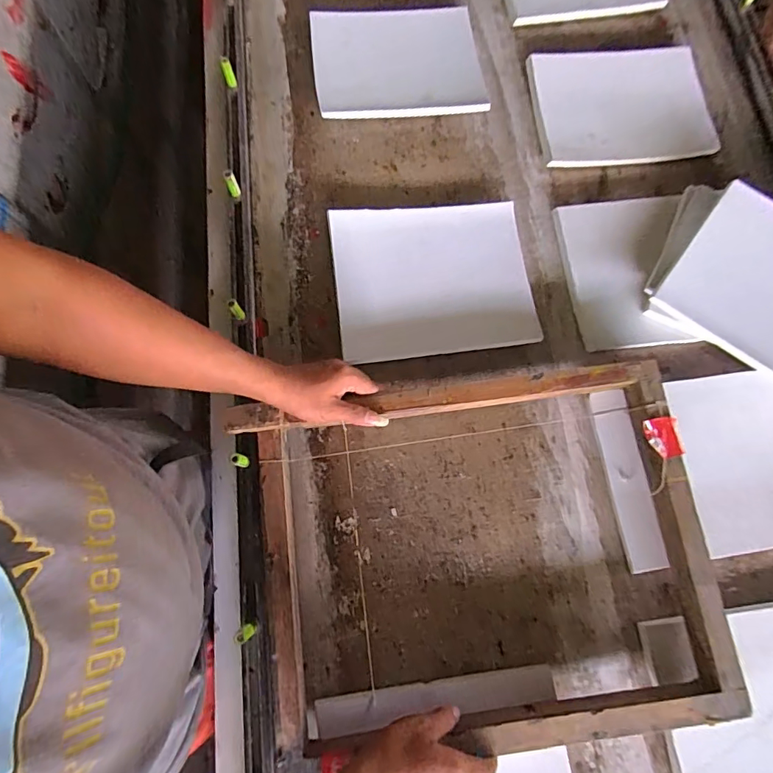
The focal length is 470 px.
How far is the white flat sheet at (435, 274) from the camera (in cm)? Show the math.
Endpoints: (335, 289), (525, 268)
Physical size ≈ 27.2 cm
Size in the image = √((525 - 335)² + (289 - 268)²) = 191 px
Distance = focal length × physical size / size in the image = 470 × 27.2 / 191 = 66.9 cm
